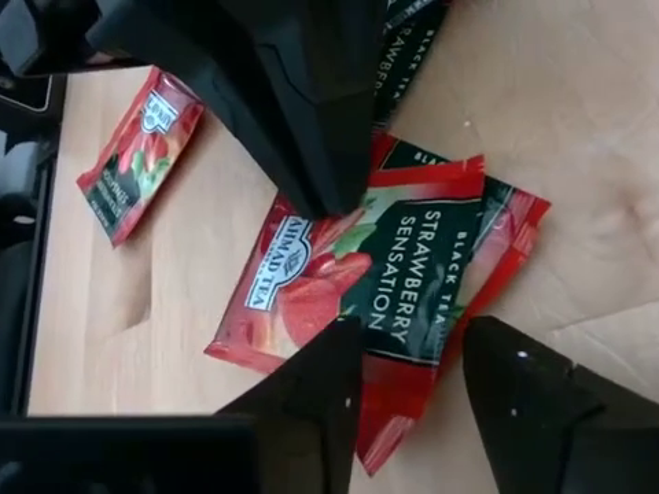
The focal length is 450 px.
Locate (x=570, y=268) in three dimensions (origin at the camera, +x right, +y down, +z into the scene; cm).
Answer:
(5.4, 0.5, 9.6)

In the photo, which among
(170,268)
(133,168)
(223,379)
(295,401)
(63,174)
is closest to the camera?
(295,401)

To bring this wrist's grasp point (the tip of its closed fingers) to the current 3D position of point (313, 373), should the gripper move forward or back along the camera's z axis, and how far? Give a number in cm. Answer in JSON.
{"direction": "back", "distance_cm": 3.6}

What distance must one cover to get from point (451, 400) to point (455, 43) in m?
0.102

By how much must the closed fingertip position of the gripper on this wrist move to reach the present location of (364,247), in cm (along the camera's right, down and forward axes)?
(-1.1, -1.9, 1.5)

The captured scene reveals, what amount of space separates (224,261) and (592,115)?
125 mm

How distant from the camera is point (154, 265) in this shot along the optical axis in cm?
19.0

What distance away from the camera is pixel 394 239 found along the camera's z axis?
118 millimetres

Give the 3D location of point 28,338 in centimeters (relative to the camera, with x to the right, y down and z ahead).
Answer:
(-15.5, 4.7, 24.3)

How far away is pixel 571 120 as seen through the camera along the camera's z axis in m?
0.104

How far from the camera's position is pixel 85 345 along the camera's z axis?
0.204 metres

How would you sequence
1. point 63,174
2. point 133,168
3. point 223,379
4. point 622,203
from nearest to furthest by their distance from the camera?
point 622,203 < point 223,379 < point 133,168 < point 63,174

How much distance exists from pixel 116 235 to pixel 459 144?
15.8 cm

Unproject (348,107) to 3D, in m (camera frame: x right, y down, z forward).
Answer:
(0.005, -0.038, 0.120)

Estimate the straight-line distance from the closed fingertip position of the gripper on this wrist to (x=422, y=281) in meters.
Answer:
0.011

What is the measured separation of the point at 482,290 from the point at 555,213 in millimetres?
25

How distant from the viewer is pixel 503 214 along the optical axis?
4.09 inches

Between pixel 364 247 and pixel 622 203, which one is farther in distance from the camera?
pixel 364 247

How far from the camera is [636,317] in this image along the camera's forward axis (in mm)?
86

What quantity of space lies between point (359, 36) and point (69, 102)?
24.2 centimetres

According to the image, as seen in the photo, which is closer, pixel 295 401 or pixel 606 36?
pixel 295 401

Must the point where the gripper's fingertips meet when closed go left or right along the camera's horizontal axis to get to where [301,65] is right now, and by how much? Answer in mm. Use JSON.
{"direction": "left", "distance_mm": 27}

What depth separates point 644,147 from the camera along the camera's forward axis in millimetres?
93

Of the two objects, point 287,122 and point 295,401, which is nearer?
point 295,401

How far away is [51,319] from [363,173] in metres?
0.185

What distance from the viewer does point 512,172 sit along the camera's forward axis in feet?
0.360

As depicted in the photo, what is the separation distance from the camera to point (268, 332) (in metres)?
0.138
